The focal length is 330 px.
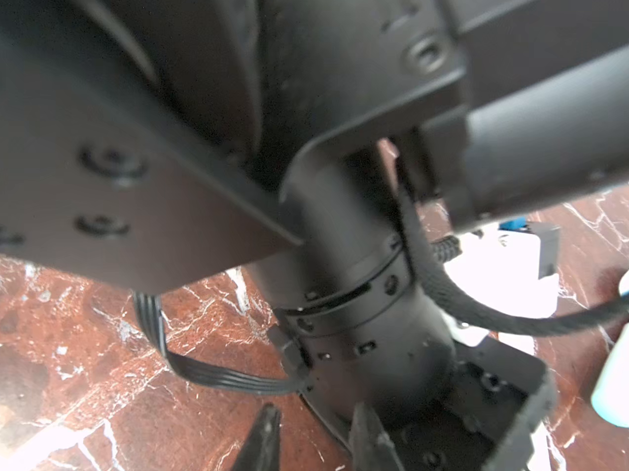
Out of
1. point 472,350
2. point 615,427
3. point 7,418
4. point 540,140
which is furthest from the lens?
point 615,427

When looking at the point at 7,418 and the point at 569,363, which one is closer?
the point at 7,418

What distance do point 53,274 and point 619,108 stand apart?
0.785 feet

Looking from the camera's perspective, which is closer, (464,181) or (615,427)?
(464,181)

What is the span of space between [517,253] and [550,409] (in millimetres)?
70

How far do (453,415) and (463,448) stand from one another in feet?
0.04

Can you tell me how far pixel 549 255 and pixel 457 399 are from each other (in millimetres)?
97

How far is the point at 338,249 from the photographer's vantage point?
0.292ft

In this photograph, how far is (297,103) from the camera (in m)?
0.06

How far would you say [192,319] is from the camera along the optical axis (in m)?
0.20

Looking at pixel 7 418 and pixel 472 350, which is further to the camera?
pixel 7 418

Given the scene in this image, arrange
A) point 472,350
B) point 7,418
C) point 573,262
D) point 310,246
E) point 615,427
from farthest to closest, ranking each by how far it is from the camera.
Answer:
point 573,262 > point 615,427 > point 7,418 > point 472,350 > point 310,246

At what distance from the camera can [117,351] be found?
17.8cm

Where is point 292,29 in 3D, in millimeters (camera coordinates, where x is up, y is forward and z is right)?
(40, 68, -5)

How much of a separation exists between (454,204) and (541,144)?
0.02 meters

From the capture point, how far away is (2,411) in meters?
0.15

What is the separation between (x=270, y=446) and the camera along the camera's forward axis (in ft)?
0.25

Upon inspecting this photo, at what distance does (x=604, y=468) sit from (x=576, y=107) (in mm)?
290

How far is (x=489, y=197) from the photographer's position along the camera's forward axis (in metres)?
0.07

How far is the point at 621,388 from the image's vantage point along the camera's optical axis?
23.2 centimetres

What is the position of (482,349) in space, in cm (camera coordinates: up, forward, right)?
(-4.0, 12.6, 6.3)

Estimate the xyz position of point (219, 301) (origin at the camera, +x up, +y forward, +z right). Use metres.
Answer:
(-0.038, 0.204, -0.059)

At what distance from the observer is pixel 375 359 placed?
104mm
